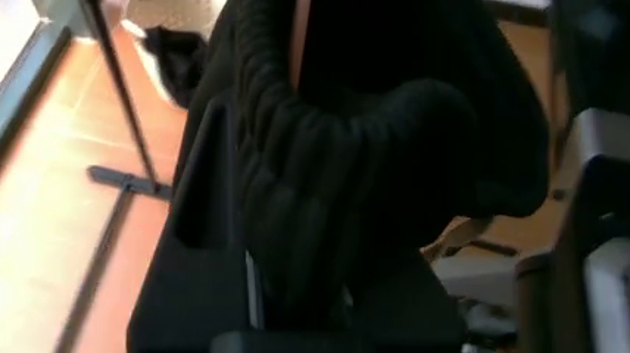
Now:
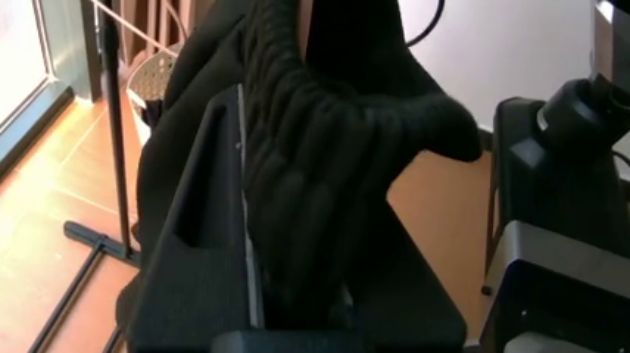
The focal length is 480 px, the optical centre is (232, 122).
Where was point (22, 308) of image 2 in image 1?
[62, 257]
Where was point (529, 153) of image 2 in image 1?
[597, 24]
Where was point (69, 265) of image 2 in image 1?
[99, 209]
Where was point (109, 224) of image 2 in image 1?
[133, 162]
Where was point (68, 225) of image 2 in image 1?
[91, 170]
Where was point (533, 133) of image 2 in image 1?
[599, 0]
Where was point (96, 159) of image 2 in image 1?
[108, 98]
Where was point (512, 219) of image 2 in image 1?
[587, 107]
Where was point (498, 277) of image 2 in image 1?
[572, 176]
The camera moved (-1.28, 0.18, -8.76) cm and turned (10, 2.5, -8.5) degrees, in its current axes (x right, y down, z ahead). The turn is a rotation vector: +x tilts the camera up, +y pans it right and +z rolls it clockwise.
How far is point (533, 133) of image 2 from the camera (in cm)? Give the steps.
Match in image 1: (599, 0)
Lens distortion: too large to triangulate
Depth by eye ≈ 60.8 cm
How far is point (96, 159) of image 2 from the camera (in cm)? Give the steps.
Match in image 1: (108, 98)
Lens distortion: small
Without the rotation = (108, 98) rotated by (-10, -2.5, 8.5) degrees = (84, 162)
Parallax in x = 84 − 96 = -12 px
Pixels from centre = 84 − 232 = -148 px
Depth = (focal length × move right − pixels from centre × move ahead) / parallax = (480 × (-1.28) − (-148) × (-8.76)) / (-12) = (-614.4 − 1296.48) / (-12) = -1910.88 / (-12) = 159.2 cm
